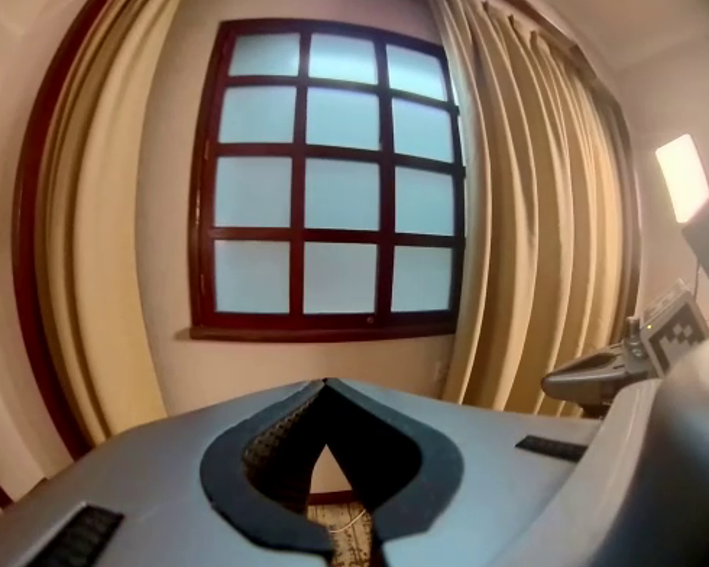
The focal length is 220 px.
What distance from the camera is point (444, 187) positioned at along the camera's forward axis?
0.696m

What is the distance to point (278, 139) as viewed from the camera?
21.32 inches

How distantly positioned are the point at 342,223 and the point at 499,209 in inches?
19.41

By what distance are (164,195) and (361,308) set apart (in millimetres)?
700

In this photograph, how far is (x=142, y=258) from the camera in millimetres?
475

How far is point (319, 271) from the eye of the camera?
63.9 cm

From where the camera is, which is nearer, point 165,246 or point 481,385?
point 165,246

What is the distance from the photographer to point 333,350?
67.3 centimetres

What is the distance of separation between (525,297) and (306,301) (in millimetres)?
691

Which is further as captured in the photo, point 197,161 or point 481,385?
point 481,385

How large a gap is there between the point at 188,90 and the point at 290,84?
33.5 cm

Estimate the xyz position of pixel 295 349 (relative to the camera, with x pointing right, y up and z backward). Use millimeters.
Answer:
(-177, -205, -642)

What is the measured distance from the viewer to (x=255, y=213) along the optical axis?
0.565 meters

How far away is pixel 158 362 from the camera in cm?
53.4

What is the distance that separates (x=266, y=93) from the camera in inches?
19.79

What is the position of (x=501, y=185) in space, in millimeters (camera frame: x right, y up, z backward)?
(463, 294, -584)

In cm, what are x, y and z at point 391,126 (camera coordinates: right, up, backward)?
(13.2, 50.9, -61.3)

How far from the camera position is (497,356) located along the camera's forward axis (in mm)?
646

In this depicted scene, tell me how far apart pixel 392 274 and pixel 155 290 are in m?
0.746

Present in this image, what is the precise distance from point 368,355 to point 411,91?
3.051 ft
